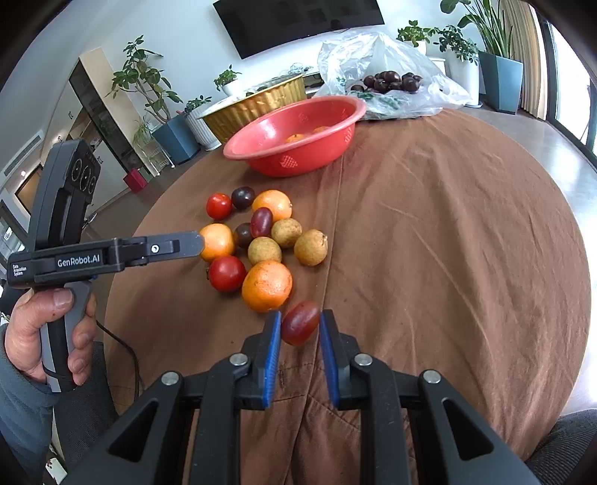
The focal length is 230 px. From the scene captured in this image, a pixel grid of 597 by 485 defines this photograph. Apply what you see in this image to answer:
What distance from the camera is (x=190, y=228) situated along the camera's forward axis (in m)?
0.284

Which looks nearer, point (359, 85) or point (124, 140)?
point (359, 85)

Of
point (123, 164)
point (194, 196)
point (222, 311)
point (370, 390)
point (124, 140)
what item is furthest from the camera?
point (123, 164)

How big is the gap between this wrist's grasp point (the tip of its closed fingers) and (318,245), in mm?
60

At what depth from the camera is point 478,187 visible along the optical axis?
0.170 m

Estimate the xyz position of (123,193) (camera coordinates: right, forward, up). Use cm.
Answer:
(-283.6, 277.0, 106.5)

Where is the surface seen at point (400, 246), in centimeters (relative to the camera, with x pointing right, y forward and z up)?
(7.7, 16.3, 1.0)

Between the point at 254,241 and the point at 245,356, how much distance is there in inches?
4.45

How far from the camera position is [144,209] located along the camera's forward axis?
6.189ft

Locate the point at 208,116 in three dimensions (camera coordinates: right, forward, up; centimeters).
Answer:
(-16.6, 33.4, 26.0)

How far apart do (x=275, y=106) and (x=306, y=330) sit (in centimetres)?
36.8

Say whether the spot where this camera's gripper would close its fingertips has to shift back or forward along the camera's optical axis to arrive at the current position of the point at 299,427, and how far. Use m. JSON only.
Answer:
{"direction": "back", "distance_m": 0.021}

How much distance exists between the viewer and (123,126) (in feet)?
6.091

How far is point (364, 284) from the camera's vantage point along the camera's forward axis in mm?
155

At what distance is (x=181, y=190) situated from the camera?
1.291 ft

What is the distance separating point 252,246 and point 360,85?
1.347 ft

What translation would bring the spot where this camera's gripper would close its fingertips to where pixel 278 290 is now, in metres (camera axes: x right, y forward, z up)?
(-0.015, 0.019, 0.016)

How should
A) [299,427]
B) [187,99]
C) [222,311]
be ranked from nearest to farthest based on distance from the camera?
[299,427] → [222,311] → [187,99]

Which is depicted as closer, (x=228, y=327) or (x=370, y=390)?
(x=370, y=390)

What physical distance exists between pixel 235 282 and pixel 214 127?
1.152 feet

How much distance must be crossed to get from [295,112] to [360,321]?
0.338 metres

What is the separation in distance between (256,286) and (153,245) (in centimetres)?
7.8

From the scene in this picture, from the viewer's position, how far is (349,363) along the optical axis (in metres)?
0.078

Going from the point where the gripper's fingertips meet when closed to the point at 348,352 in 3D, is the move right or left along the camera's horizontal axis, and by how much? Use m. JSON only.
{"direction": "right", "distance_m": 0.018}

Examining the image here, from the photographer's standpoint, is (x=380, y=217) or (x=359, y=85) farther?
(x=359, y=85)

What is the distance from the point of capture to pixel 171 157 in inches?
86.28

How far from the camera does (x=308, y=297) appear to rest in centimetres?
16.4
